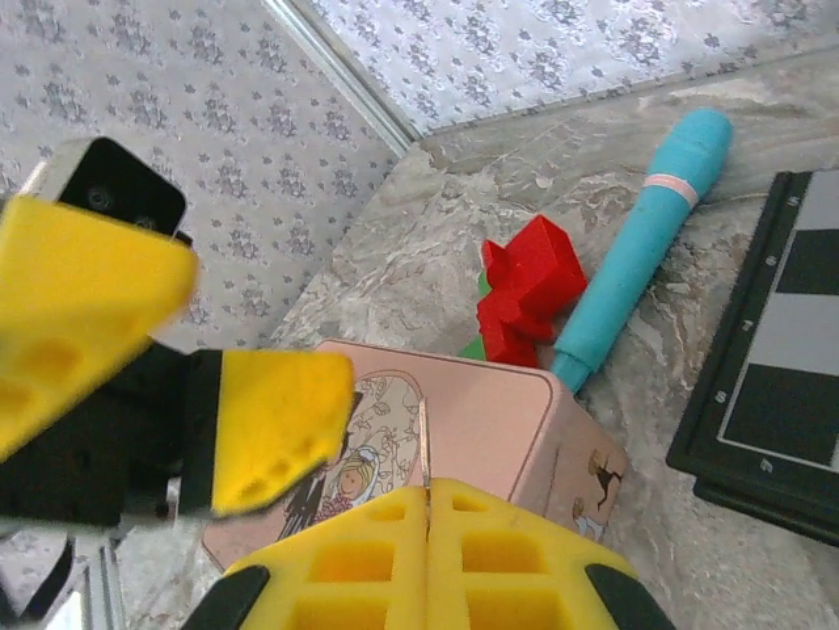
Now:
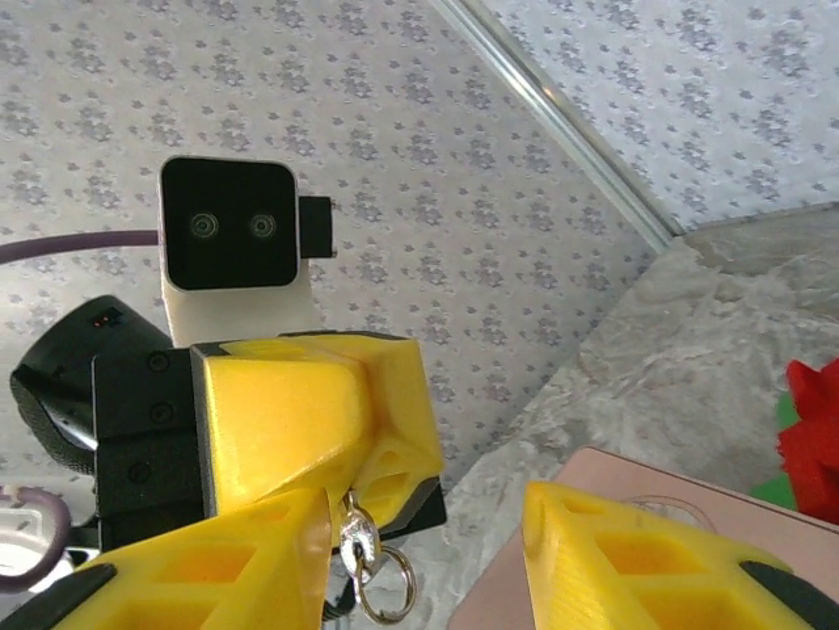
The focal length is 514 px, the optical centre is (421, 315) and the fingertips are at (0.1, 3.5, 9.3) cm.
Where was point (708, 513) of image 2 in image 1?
[416, 376]
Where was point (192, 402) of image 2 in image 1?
out of view
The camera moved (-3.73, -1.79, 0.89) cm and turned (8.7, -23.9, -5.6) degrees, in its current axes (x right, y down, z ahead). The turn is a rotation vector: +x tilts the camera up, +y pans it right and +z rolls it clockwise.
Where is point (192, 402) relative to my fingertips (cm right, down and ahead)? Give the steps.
In image 1: out of view, so can't triangulate
Depth: about 15.0 cm
Right of the camera = (x - centre x) * depth / focal length = (192 - 421) * 15.0 / 514 = -6.7 cm
Down from the camera = (y - centre y) * depth / focal length = (402 - 315) * 15.0 / 514 = 2.5 cm
Offset = (right, down, depth) - fingertips = (-6.7, 2.5, 15.0) - (0.1, 3.5, 9.3) = (-6.8, -1.0, 5.7) cm
If I closed now, would that point be between the fingertips? no
